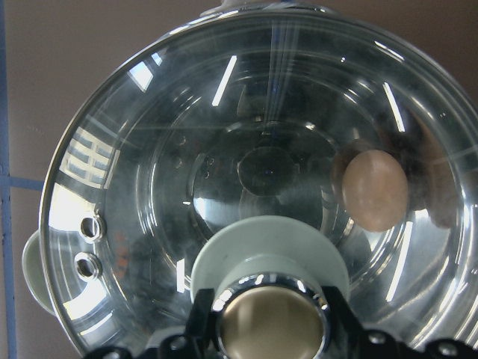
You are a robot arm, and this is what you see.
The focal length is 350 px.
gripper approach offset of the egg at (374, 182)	2.6 inches
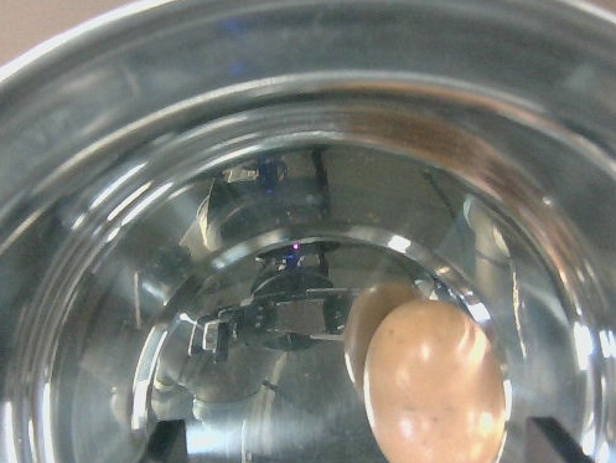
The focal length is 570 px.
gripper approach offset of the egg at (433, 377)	0.3 inches
